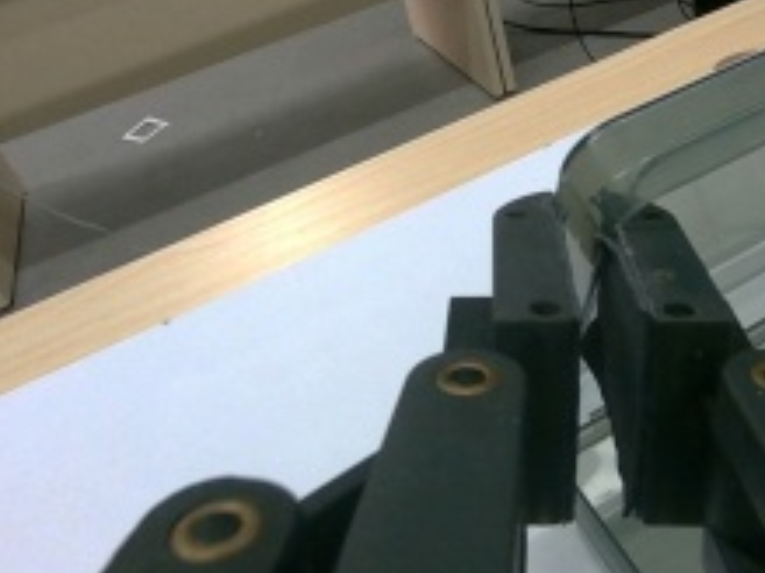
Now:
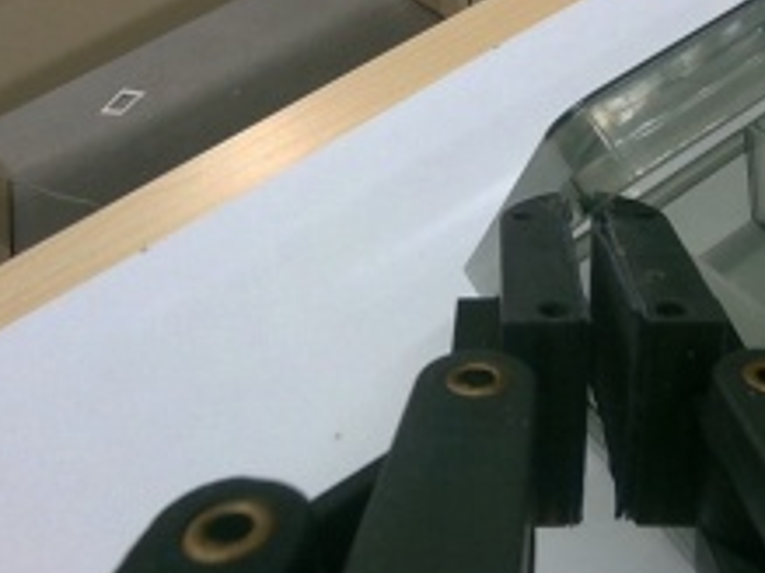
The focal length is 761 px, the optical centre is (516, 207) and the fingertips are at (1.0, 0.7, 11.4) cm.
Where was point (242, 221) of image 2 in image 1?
[271, 305]
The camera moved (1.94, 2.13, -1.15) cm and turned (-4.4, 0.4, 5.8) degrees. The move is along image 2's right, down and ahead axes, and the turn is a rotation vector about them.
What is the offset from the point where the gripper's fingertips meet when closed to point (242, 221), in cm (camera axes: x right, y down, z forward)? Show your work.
In image 1: (271, 305)
Lens distortion: small
Without the rotation = (271, 305) rotated by (4.4, -0.4, -5.8) degrees = (275, 271)
Shift in y = 271 - 221 = 50 px
Pixels from centre = 271 - 207 = 64 px
Depth = (focal length · move down - pixels from centre · move ahead) / shift = (761 · 2.13 - 64 · (-1.15)) / 50 = (1620.93 - (-73.6)) / 50 = 1694.53 / 50 = 33.9 cm
Right of the camera = (x - centre x) · depth / focal length = (242 - 516) · 33.9 / 761 = -12.2 cm
Down from the camera = (y - centre y) · depth / focal length = (221 - 207) · 33.9 / 761 = 0.6 cm
Offset = (right, down, depth) - fingertips = (-12.2, 0.6, 33.9) - (1.0, 0.7, 11.4) = (-13.2, -0.1, 22.5) cm
Between the fingers? no
